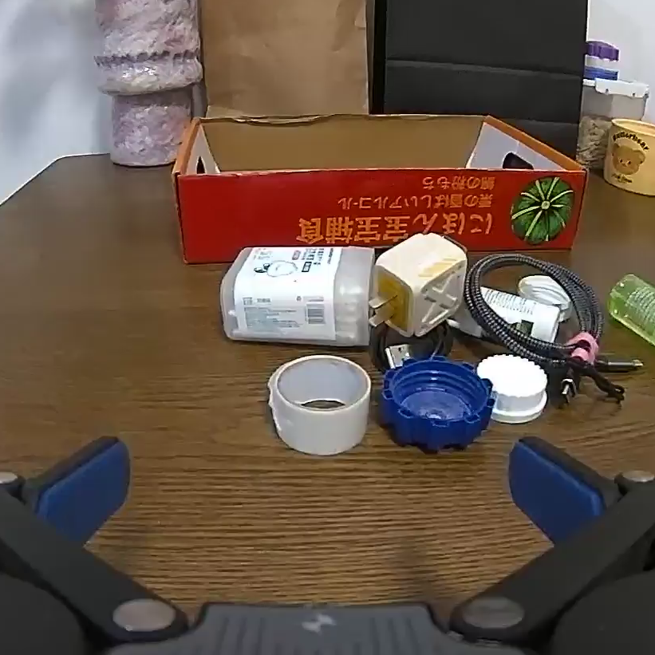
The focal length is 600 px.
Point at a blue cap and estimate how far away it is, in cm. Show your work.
Position in the image: (436, 405)
Endpoints: (379, 404), (495, 404)
Span in the image = 495 - 379 = 116 px
True span: about 5.4 cm
Depth = focal length * true span / span in the image = 600 * 5.4 / 116 = 27.9 cm
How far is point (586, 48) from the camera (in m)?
0.667
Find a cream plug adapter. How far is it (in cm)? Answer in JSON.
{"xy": [420, 286], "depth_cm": 30.1}
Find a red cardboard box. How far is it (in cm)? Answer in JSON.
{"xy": [380, 226], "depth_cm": 45.1}
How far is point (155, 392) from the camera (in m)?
0.307
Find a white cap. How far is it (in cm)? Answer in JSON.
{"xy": [516, 389], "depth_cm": 28.3}
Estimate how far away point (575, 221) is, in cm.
47.1
